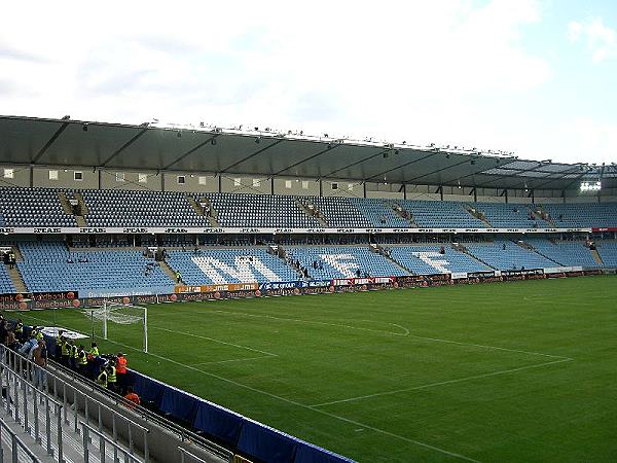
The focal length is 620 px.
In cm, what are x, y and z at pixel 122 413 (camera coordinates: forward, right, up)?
(1335, -397, -389)

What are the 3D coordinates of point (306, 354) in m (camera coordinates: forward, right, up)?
(24.12, -0.06, -4.75)

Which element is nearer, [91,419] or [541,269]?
[91,419]

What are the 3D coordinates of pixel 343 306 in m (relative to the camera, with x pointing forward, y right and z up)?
(42.75, 2.43, -5.11)

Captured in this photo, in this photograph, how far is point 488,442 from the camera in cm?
1312

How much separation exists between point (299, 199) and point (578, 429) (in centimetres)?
5513

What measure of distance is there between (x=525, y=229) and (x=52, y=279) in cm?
5742

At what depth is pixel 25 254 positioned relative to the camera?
4984cm

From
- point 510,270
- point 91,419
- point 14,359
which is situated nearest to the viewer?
point 91,419

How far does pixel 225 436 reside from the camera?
43.4ft

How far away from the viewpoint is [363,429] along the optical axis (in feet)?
47.1

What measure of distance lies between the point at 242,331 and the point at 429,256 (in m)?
42.0

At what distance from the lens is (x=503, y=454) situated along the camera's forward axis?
12406mm

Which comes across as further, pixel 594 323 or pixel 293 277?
pixel 293 277

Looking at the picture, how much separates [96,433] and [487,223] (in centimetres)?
7217

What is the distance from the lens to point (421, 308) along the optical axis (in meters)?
40.1

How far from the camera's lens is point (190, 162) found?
57.1 metres

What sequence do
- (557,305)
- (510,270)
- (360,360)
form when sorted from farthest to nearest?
(510,270)
(557,305)
(360,360)

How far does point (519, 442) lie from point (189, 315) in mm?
28704

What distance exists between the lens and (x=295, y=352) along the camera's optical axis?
24.6 metres

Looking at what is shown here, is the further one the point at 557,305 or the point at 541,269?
the point at 541,269

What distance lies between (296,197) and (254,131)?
19583 millimetres

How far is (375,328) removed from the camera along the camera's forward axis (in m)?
30.7
